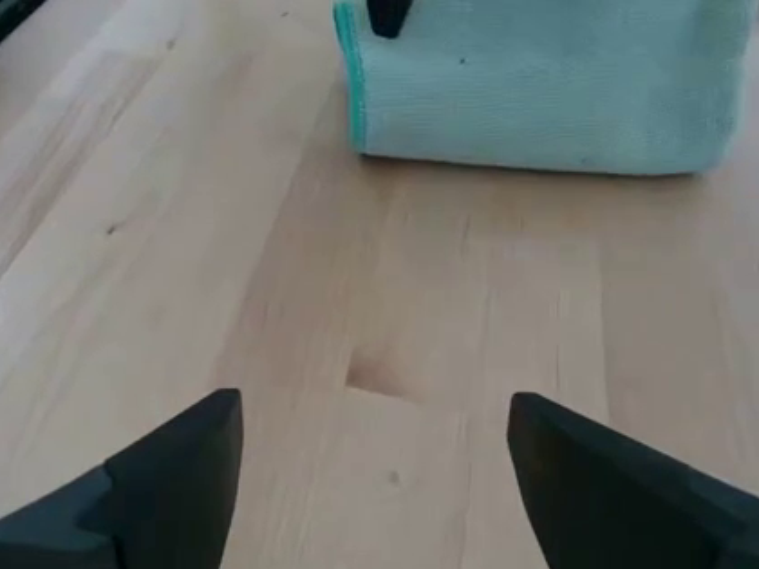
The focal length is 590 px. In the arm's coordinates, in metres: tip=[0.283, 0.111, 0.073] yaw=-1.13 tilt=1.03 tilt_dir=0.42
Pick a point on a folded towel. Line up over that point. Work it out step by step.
Folded towel: pixel (544, 82)
Going straight down, the gripper lands at: (351, 563)
Offset right in the picture ≈ 0.086 m
Offset up in the picture ≈ 0.191 m
Picture right, in the arm's axes = (cos(yaw), sin(yaw)) = (cos(-1.13), sin(-1.13)) = (0.427, -0.904)
Picture up, in the arm's axes = (-sin(yaw), cos(yaw)) = (0.904, 0.427)
Move = offset right * picture right + offset up * picture up = 0.086 * (0.427, -0.904) + 0.191 * (0.904, 0.427) = (0.209, 0.004) m
New position = tip + move = (0.283, 0.111) + (0.209, 0.004) = (0.492, 0.115) m
Distance to move = sqrt(0.209^2 + 0.004^2) = 0.209 m
Lined up before moving (within 0.02 m)? 0.209 >= 0.02, so no
